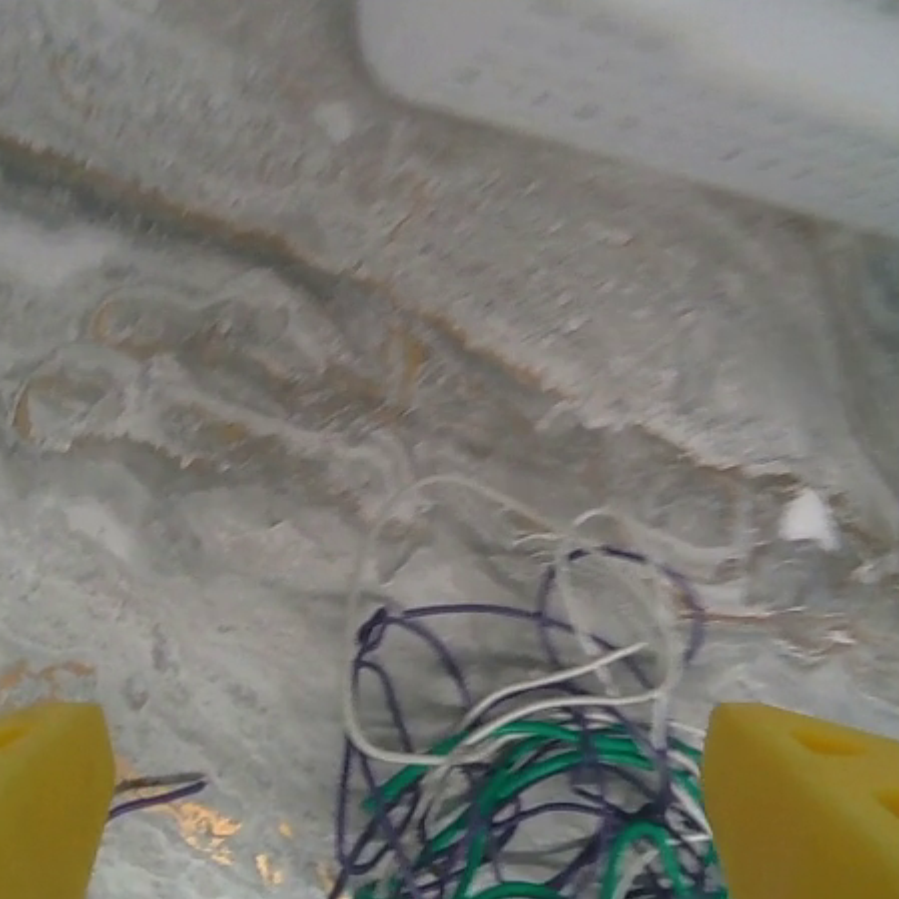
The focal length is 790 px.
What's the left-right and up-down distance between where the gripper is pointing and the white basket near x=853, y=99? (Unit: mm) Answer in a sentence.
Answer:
Go 66mm right and 69mm up.
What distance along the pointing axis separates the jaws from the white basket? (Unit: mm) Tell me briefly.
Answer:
59mm or so.
